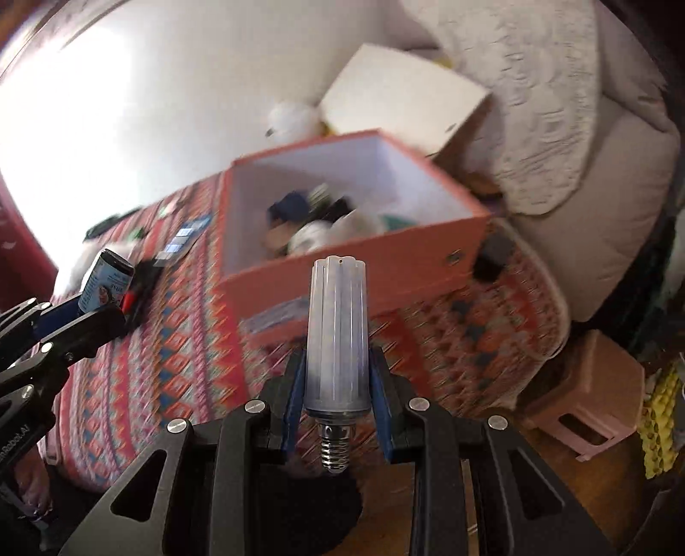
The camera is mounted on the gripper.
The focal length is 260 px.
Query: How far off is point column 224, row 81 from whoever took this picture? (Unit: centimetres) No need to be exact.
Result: approx. 60 cm
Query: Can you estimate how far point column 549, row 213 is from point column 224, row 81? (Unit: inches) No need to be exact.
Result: approx. 38 in
